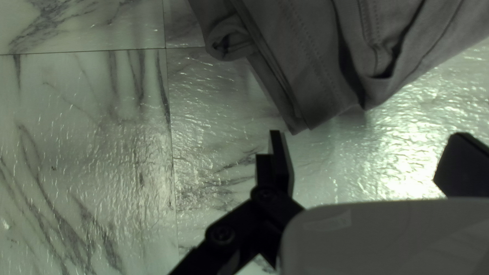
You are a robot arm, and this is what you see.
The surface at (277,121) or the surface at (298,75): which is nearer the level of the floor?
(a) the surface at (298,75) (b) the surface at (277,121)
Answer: (b) the surface at (277,121)
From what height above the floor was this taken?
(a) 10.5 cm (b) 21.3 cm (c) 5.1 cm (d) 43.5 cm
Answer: (b) 21.3 cm
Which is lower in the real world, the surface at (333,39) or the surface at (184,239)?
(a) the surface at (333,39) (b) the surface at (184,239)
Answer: (b) the surface at (184,239)
